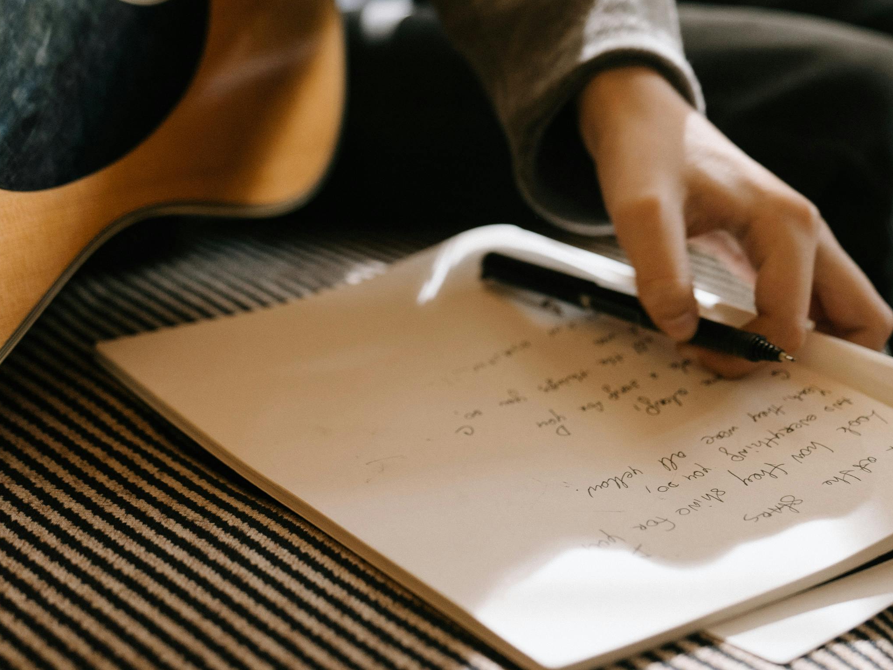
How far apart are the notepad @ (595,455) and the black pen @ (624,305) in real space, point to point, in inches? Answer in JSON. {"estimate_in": 3.5}
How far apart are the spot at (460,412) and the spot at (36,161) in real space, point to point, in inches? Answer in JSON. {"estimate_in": 7.7}
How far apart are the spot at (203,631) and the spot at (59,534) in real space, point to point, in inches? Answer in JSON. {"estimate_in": 2.8}
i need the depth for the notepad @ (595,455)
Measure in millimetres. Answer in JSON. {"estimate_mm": 495}
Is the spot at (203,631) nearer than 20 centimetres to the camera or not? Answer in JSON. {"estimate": false}
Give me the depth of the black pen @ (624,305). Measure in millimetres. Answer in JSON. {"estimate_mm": 564}
